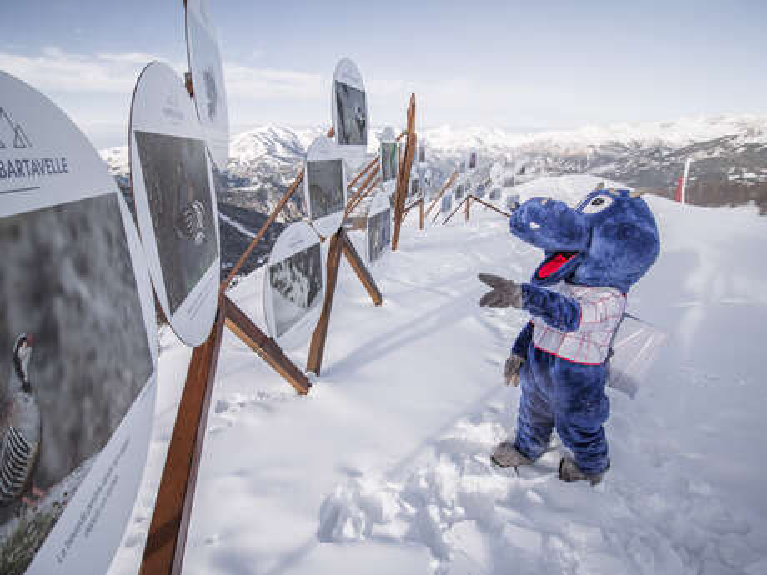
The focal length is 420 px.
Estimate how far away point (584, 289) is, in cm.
248.6
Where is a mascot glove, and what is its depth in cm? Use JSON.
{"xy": [501, 292], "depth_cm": 229.5}
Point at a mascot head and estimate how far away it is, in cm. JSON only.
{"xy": [591, 239], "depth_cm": 246.6}
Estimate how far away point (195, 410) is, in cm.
221.4
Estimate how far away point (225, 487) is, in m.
2.62
